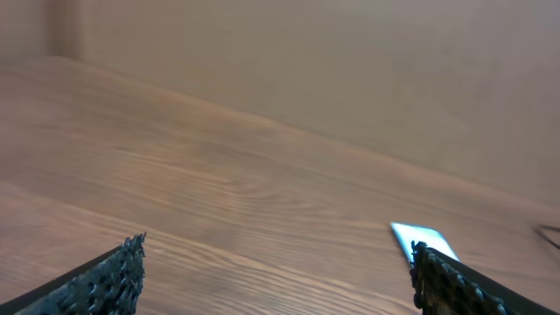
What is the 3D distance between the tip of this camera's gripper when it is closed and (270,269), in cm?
21.3

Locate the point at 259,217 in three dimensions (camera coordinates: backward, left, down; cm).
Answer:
(-35.3, 2.6, 7.3)

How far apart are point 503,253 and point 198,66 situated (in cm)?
62.9

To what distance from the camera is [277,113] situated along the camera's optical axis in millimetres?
612

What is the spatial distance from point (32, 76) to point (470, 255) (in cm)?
77.3

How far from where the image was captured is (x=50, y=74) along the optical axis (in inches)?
20.75

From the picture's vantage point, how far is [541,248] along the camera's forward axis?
1.516 feet

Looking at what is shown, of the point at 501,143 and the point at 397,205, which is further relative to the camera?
the point at 501,143

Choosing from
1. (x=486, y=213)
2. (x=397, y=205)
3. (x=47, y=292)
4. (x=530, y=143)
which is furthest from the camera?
(x=530, y=143)

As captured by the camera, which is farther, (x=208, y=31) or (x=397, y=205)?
(x=208, y=31)

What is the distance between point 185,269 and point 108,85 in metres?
0.450

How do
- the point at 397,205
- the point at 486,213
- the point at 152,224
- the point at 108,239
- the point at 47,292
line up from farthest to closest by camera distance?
the point at 486,213 > the point at 397,205 > the point at 152,224 > the point at 108,239 > the point at 47,292

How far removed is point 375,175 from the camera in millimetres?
525

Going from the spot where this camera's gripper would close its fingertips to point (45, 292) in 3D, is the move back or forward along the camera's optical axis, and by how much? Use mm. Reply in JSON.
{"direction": "back", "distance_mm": 34}

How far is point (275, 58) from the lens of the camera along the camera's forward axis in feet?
1.846

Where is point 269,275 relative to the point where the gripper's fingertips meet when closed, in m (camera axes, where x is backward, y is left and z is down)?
(-0.191, 0.011, 0.084)

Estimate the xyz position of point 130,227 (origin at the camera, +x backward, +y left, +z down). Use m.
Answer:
(-0.291, 0.154, 0.071)

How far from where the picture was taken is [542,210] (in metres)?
0.588

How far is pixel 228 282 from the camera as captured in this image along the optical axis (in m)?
0.268

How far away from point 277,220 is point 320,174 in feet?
0.487

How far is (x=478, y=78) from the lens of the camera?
0.536 meters

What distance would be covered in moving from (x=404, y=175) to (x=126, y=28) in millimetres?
630

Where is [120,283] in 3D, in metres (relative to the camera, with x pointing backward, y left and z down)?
(-0.083, 0.047, 0.037)

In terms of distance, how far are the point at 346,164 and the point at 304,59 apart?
8.60 inches

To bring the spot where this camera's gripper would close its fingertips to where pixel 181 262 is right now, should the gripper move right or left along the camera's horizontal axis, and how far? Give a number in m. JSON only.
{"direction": "left", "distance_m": 0.094}

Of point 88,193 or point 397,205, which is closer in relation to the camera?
point 88,193

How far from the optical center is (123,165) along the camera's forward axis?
14.47 inches
